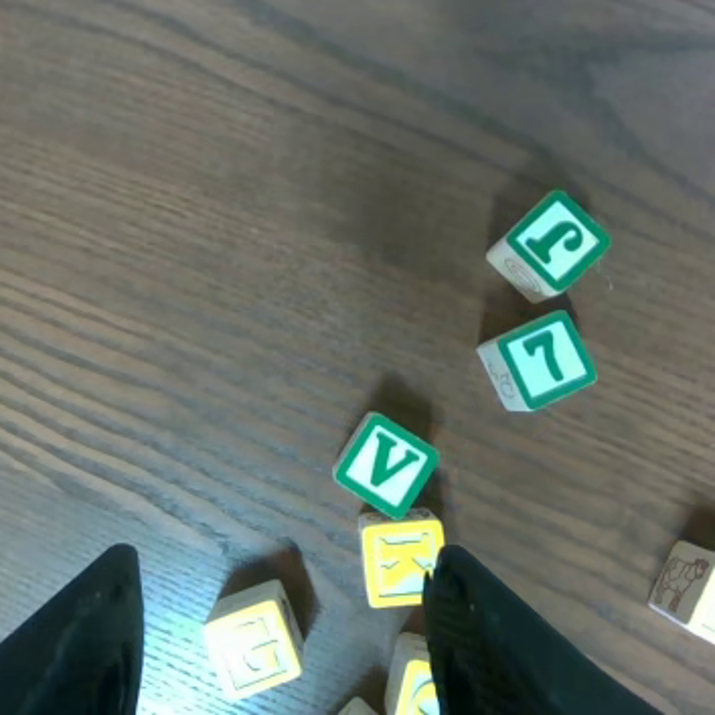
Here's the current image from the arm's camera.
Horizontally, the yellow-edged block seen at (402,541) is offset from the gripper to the right.
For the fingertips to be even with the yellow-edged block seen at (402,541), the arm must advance 11.8 cm.
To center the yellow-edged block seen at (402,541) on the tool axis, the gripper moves 4.7 cm to the right and 9.9 cm down.
